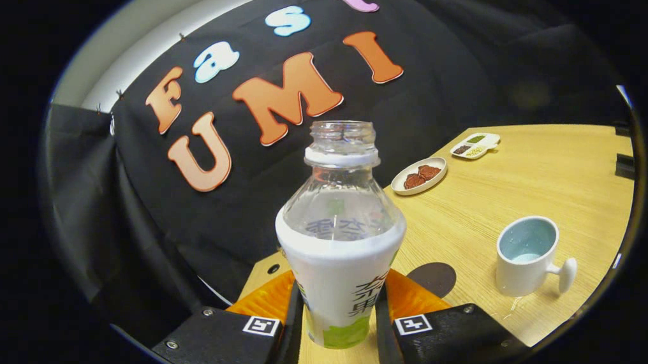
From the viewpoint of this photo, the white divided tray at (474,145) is 55.0cm away.
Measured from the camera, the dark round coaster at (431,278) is 28.4cm away.
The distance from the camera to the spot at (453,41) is 66.6cm.
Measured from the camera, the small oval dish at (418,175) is 61.0cm away.
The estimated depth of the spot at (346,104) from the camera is 71.7cm.
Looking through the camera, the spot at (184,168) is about 73.6cm away.
